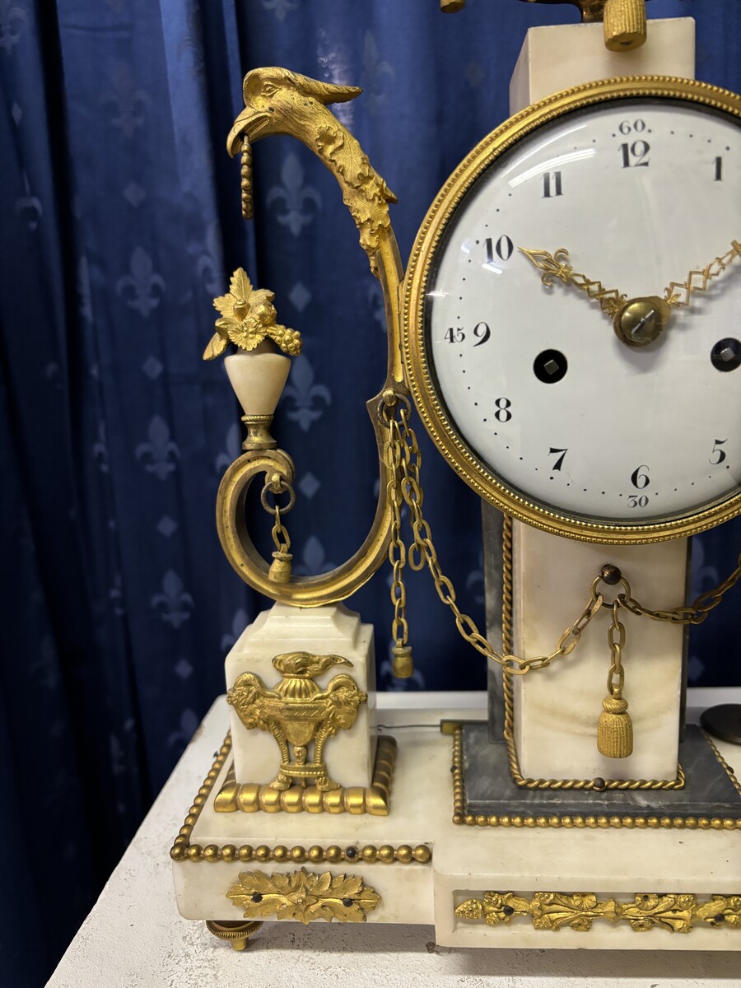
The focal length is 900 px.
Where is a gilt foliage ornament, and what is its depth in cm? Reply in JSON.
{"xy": [303, 897], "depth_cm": 27.2}
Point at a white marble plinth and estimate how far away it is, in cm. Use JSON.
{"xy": [575, 563], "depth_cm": 28.2}
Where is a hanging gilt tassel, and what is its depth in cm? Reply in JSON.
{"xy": [614, 701], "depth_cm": 28.0}
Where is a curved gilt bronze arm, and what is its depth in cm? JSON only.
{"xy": [379, 242], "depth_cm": 28.0}
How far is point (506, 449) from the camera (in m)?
0.256
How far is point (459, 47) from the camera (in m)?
0.359
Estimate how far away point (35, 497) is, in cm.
39.4
